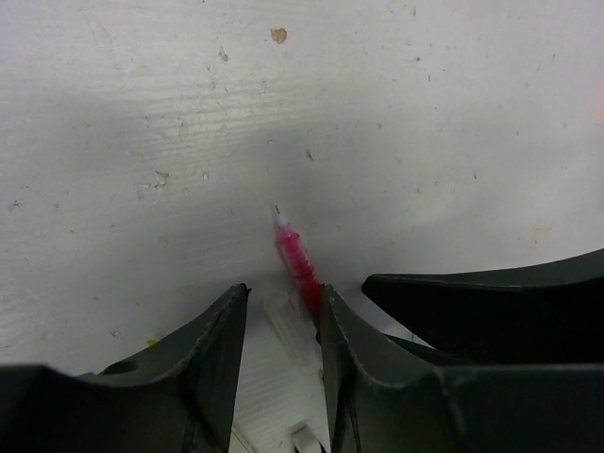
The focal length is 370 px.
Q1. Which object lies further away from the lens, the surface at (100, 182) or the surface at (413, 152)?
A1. the surface at (413, 152)

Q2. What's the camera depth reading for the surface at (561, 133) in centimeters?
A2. about 23.6 cm

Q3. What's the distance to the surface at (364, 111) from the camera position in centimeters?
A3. about 16.3 cm

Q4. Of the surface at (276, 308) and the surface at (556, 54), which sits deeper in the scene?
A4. the surface at (556, 54)

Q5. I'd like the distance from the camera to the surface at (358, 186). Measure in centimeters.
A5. about 16.9 cm

